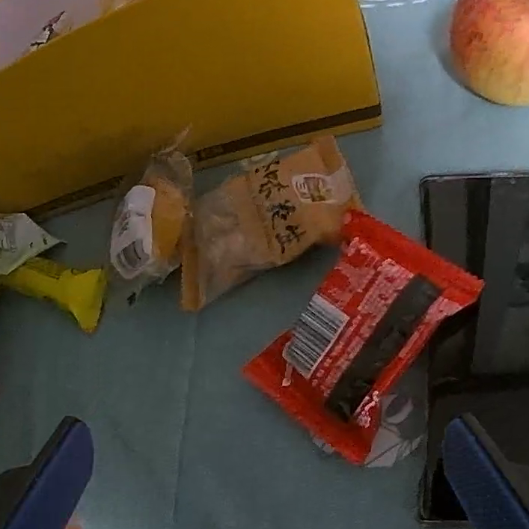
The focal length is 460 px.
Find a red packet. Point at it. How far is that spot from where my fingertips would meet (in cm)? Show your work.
Where the fingertips would meet: pixel (275, 422), depth ~ 12.9 cm
Red packet: pixel (373, 313), depth ~ 17.5 cm
Ahead = object depth - fingertip depth = 17.5 - 12.9 = 4.6 cm
Right of the fingertips ~ 3.8 cm
Down from the fingertips ~ -3.0 cm
Distance = sqrt(ahead**2 + right**2 + down**2) = sqrt(4.6**2 + 3.8**2 + (-3.0)**2) = 6.7 cm
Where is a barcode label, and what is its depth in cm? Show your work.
Location: (323, 320)
Opposite edges: (292, 367), (333, 305)
Size in the image = sqrt((333 - 292)**2 + (367 - 305)**2) = 74 px
Actual size ~ 3.0 cm
Depth = focal length * actual size / size in the image = 460 * 3.0 / 74 = 18.6 cm
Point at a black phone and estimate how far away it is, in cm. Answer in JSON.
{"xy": [510, 361], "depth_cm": 16.6}
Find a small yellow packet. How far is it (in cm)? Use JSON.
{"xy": [74, 289], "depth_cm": 23.9}
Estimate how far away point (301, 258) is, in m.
0.223
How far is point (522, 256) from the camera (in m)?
0.181
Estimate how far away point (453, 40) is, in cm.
20.6
